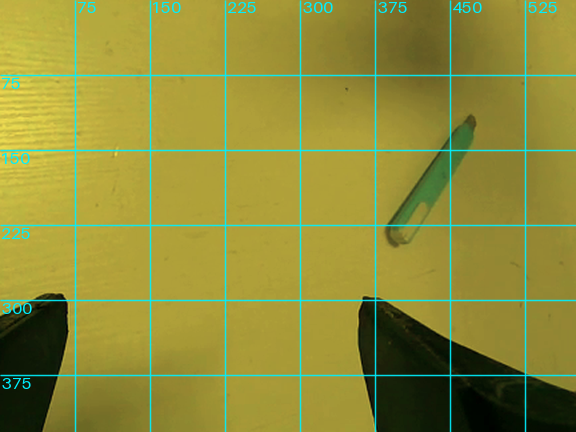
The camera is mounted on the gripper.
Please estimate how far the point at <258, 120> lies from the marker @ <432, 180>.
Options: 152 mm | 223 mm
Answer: 152 mm
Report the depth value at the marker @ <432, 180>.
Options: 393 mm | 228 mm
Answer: 393 mm
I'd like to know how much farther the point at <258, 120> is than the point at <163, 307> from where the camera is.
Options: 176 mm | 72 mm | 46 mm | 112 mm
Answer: 46 mm
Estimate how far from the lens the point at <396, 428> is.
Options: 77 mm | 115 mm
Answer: 115 mm
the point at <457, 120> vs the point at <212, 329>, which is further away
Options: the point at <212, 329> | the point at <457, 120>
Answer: the point at <457, 120>
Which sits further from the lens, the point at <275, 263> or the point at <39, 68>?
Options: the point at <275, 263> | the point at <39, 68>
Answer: the point at <275, 263>
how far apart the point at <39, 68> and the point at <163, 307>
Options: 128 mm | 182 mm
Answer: 128 mm
